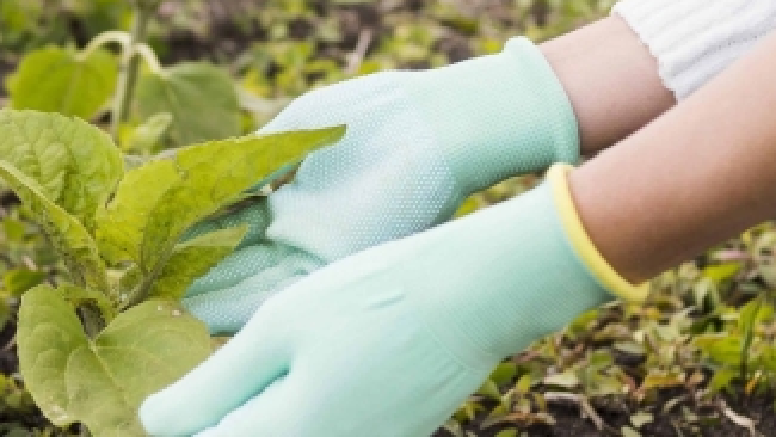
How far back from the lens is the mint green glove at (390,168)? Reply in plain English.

I'd estimate 4.1 ft.

